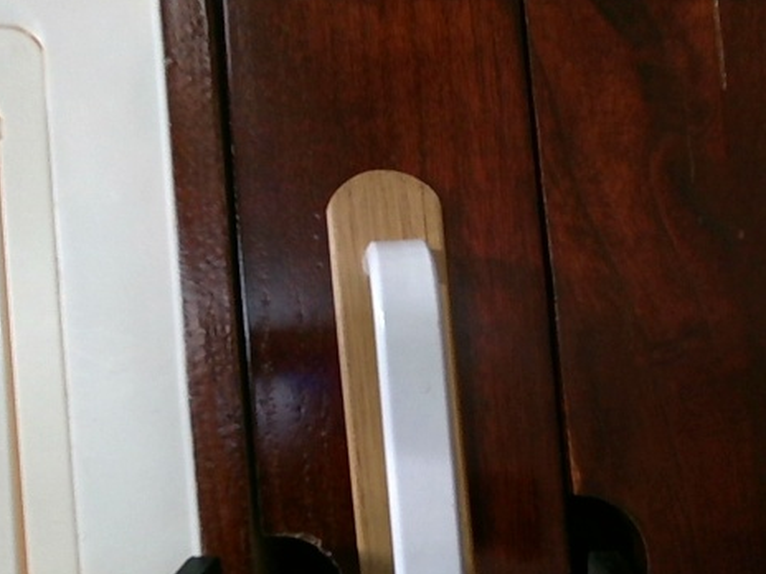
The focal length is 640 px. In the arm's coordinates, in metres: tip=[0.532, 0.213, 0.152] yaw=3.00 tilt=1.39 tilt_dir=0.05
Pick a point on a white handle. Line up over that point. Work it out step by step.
White handle: pixel (418, 484)
Spot straight below the gripper: (399, 533)
Offset right in the image ≈ 0.022 m
Offset up in the image ≈ 0.028 m
Image right, in the arm's axes = (cos(yaw), sin(yaw)) = (cos(3.00), sin(3.00)) = (-0.990, 0.141)
Image up, in the arm's axes = (-sin(yaw), cos(yaw)) = (-0.141, -0.990)
Move = offset right × image right + offset up × image up = 0.022 × (-0.990, 0.141) + 0.028 × (-0.141, -0.990) = (-0.026, -0.025) m
Target = tip + move = (0.532, 0.213) + (-0.026, -0.025) = (0.506, 0.188) m
Distance to move = √((-0.026)² + (-0.025)²) = 0.036 m
Lined up already (within 0.02 m)? 0.036 ≥ 0.02, so no
